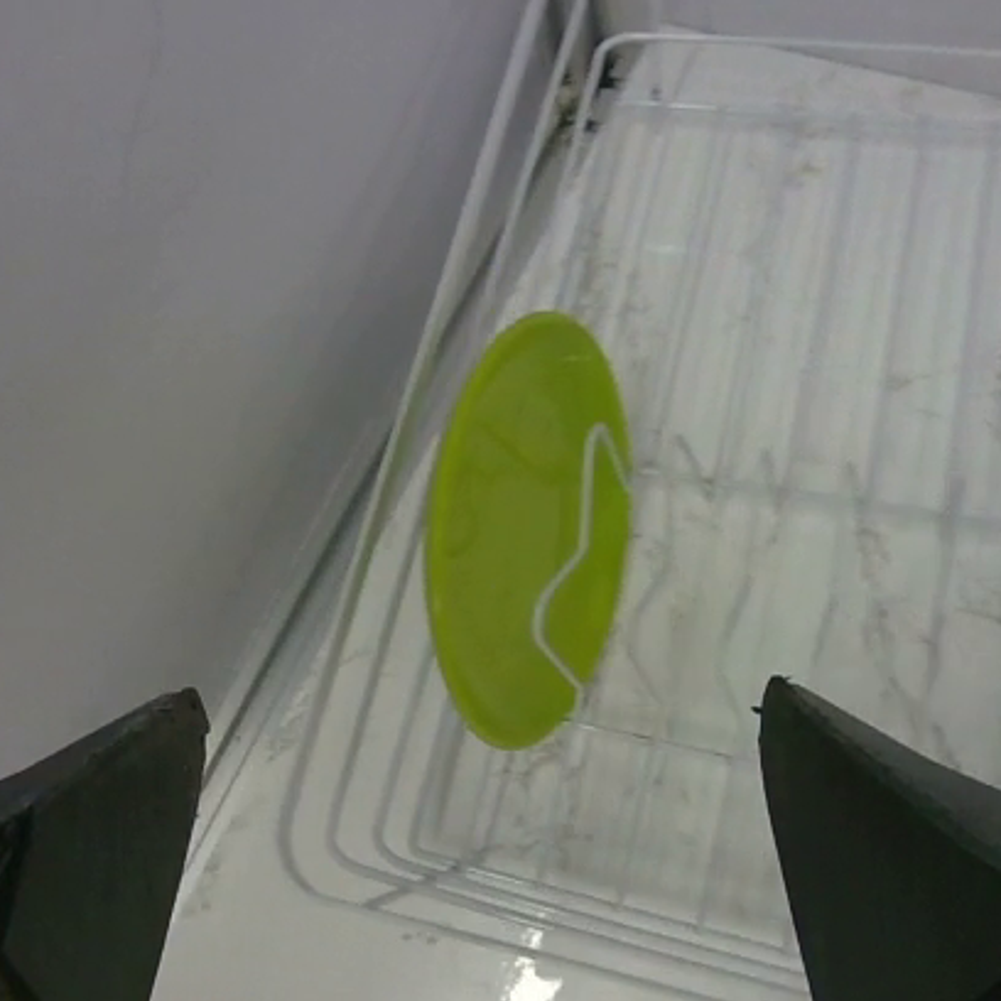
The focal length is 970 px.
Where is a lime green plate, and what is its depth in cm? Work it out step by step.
Location: (526, 528)
Opposite edges: (527, 317), (527, 747)
Apparent span = 747 - 317 = 430 px
True span ≈ 14.5 cm
Depth = focal length · true span / apparent span = 970 · 14.5 / 430 = 32.7 cm
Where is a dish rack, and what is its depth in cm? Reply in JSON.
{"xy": [894, 369], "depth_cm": 41.5}
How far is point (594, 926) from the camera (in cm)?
36.7
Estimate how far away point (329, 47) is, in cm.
35.7
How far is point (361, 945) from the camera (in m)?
0.381
